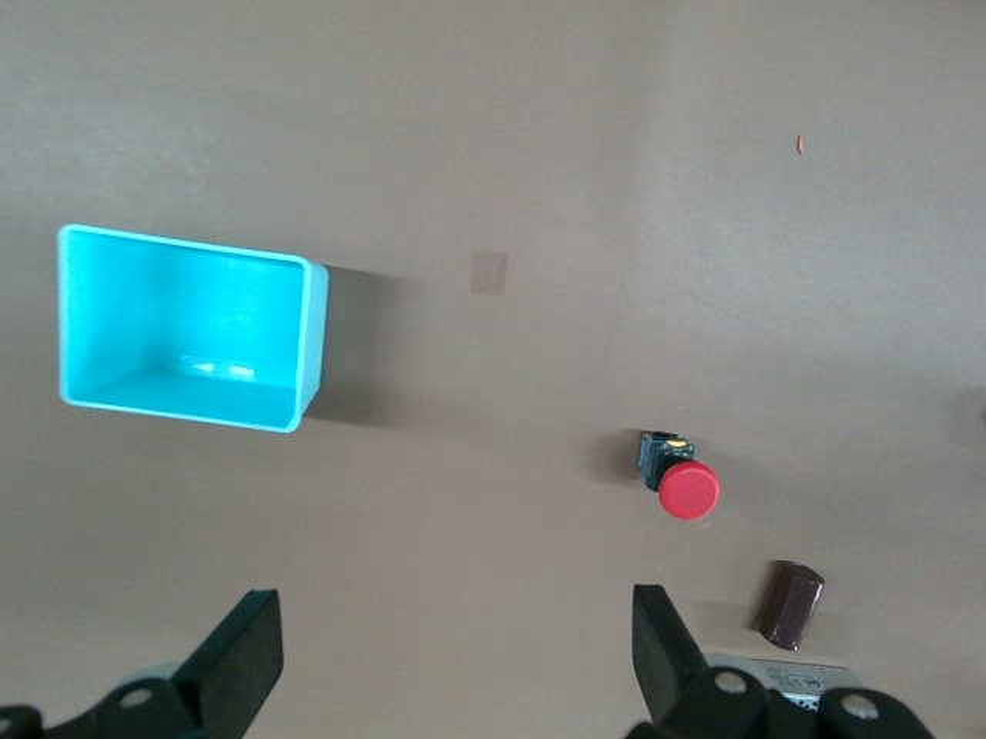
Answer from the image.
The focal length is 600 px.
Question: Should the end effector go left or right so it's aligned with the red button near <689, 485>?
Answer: Right

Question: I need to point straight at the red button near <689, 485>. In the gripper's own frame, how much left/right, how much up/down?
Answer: Right: 129 mm, then down: 24 mm

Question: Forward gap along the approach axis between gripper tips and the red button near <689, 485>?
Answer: Approximately 207 mm

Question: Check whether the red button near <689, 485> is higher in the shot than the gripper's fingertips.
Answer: Yes

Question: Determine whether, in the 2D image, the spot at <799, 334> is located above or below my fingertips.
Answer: Above

